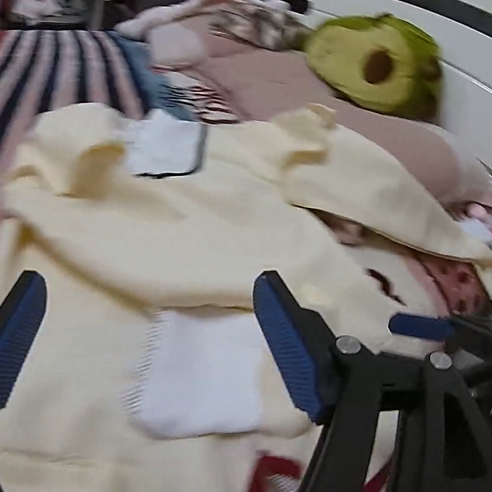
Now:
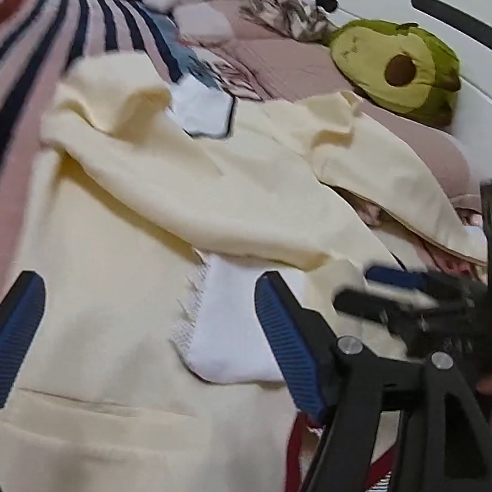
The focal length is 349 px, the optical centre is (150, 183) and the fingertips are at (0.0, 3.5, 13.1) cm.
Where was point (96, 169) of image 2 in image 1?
[51, 237]
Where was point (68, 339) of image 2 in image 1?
[30, 401]
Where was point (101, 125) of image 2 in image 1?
[57, 187]
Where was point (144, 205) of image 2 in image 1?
[98, 268]
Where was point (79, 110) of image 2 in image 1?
[36, 173]
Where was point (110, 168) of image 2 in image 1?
[64, 233]
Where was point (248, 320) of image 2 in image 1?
[204, 372]
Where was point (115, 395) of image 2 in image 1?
[75, 449]
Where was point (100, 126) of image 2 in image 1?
[56, 188]
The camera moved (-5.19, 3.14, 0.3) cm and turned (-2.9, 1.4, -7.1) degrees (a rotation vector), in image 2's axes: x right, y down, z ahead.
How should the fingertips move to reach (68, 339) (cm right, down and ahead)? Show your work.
Match in image 1: (30, 401)
Lens distortion: too large to triangulate
Depth by eye ≈ 18.7 cm
Right of the camera ≈ -4.8 cm
Down from the camera ≈ 9.2 cm
From the fingertips = (right, down, depth) - fingertips = (-4.8, 9.2, 18.7) - (0.0, 3.5, 13.1) = (-4.8, 5.7, 5.6) cm
Between the fingers? no
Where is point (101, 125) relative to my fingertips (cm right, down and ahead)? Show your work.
Match in image 1: (57, 187)
Lens distortion: small
Without the rotation = (57, 187) rotated by (2.9, -1.4, 7.1) degrees = (49, 157)
Disparity in x = 49 - 101 = -52 px
Pixels from centre = 49 - 150 = -101 px
Depth = (focal length * move right - pixels from centre * move ahead) / disparity = (349 * (-5.19) - (-101) * 0.3) / (-52) = (-1811.31 - (-30.3)) / (-52) = -1781.01 / (-52) = 34.3 cm
Right of the camera = (x - centre x) * depth / focal length = (101 - 150) * 34.3 / 349 = -4.8 cm
Down from the camera = (y - centre y) * depth / focal length = (125 - 183) * 34.3 / 349 = -5.7 cm
From the fingertips = (right, down, depth) - fingertips = (-4.8, -5.7, 34.3) - (0.0, 3.5, 13.1) = (-4.8, -9.2, 21.2) cm
Between the fingers? no
